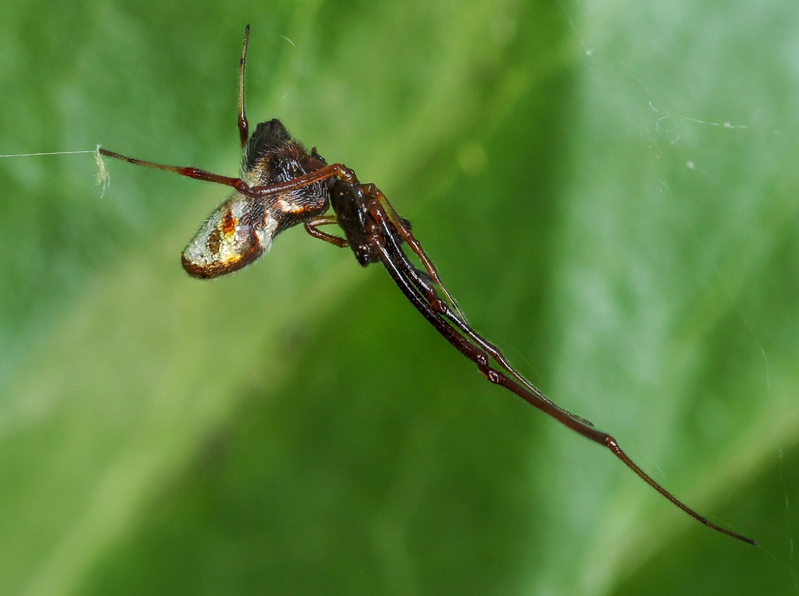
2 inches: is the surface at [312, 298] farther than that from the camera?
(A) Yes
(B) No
B
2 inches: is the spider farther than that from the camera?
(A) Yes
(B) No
B
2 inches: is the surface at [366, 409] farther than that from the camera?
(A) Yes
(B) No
B
